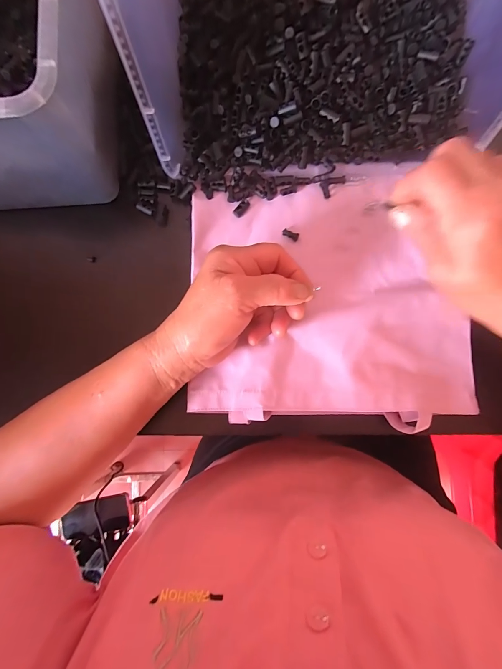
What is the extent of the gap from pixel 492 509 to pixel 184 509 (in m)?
0.556

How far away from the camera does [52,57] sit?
6.98 inches

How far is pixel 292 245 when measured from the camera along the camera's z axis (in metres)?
0.304

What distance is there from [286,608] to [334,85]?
0.409m

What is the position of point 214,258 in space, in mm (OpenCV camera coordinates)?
(-27, -56, 225)

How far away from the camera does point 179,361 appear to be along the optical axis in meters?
0.228

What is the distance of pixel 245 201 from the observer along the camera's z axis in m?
0.307

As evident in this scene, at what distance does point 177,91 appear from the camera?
29.4 cm

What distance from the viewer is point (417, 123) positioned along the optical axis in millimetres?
284

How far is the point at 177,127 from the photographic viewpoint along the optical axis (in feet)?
0.993

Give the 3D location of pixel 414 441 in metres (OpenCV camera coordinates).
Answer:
(0.225, 0.147, 0.422)

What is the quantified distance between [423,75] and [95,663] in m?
0.491

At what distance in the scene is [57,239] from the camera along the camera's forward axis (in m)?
0.536

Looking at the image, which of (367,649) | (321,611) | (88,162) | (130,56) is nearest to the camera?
(367,649)

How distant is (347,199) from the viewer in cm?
30.3

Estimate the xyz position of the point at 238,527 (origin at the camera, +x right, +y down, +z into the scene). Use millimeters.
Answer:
(-9, 148, 234)

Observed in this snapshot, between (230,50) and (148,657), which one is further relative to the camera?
(230,50)

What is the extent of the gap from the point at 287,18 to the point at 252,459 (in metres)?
0.429

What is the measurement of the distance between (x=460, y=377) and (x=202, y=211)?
28.8 cm

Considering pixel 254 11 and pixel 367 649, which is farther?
pixel 254 11

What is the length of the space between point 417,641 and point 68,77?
0.406m

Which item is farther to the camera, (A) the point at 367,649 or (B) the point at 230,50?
(B) the point at 230,50

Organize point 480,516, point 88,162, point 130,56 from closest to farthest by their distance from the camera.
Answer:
1. point 130,56
2. point 88,162
3. point 480,516
